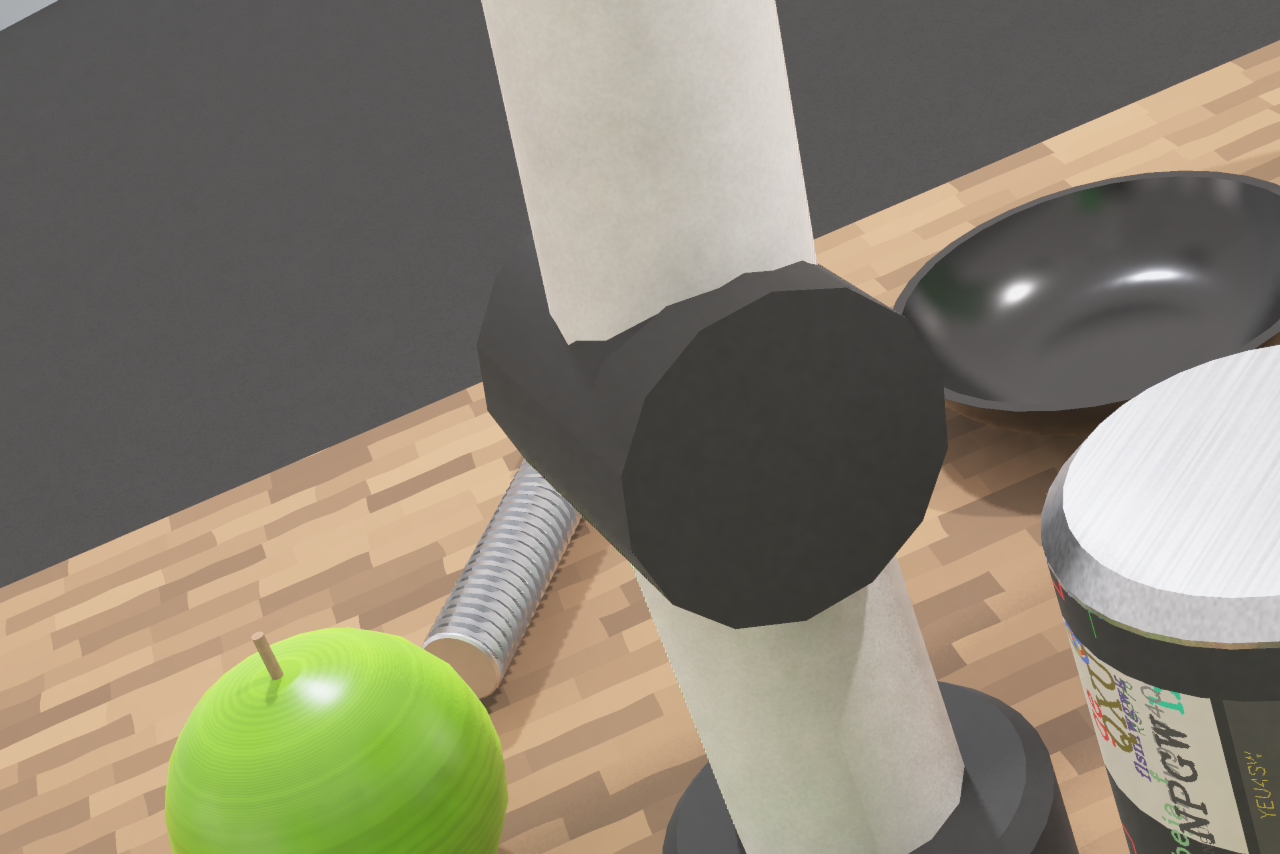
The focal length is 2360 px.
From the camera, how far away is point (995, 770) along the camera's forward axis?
414 millimetres

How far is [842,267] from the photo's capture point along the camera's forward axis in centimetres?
66.4

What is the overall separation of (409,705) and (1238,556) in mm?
199

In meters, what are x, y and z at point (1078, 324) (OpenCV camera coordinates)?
(0.110, -0.026, 0.590)

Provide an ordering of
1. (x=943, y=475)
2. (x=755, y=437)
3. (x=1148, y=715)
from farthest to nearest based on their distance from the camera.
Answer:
1. (x=943, y=475)
2. (x=755, y=437)
3. (x=1148, y=715)

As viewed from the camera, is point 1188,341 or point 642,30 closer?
point 642,30

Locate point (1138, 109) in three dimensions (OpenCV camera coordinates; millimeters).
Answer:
(145, -93, 688)

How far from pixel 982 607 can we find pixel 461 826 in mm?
129

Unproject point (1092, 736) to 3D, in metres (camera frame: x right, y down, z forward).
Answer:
(0.090, 0.061, 0.467)

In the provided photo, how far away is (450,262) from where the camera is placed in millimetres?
2524

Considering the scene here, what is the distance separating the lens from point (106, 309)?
2716 mm

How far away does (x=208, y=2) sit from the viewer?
3.60 meters

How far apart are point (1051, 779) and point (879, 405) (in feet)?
0.31

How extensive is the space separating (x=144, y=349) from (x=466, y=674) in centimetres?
212.4

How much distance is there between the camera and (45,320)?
274.7 cm

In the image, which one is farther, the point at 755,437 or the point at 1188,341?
the point at 1188,341

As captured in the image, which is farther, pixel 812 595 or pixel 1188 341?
pixel 1188 341

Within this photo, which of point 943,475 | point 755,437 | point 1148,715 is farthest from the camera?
point 943,475

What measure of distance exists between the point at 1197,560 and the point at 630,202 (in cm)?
9.6

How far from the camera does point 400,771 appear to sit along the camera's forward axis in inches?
17.58

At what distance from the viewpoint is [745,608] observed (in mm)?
359

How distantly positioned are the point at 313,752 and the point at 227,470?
1871 mm

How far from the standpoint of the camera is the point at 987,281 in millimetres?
602
